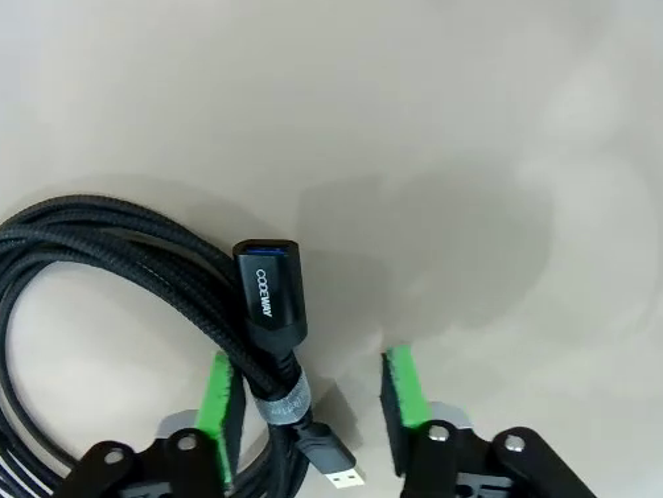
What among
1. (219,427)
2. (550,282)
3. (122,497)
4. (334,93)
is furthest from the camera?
(550,282)

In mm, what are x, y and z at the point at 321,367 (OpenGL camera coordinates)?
(-3, -40, -160)

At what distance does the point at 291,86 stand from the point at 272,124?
1.2cm

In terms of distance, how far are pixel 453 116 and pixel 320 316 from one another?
0.247 ft

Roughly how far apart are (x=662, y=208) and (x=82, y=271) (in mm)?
210

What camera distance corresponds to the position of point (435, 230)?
0.486 feet

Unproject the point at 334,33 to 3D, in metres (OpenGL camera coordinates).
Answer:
(0.001, 0.061, -0.128)

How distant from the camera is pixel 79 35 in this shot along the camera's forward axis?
120 millimetres

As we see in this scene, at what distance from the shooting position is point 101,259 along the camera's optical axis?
12.9 centimetres

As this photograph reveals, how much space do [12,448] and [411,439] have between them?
0.543ft

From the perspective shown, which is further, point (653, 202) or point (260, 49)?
point (653, 202)

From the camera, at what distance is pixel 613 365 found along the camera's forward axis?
0.172m

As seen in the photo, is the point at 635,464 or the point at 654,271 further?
the point at 635,464

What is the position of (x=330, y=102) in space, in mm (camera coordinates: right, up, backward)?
(0, 42, -134)

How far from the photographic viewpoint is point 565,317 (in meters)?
0.162

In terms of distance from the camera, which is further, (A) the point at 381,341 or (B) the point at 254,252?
(A) the point at 381,341

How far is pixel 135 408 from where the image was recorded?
0.526 feet

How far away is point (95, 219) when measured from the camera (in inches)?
5.21

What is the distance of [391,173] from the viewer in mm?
142

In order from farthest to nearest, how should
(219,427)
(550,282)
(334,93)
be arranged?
1. (550,282)
2. (334,93)
3. (219,427)

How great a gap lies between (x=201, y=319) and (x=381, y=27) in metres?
0.099

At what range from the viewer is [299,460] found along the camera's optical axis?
159mm
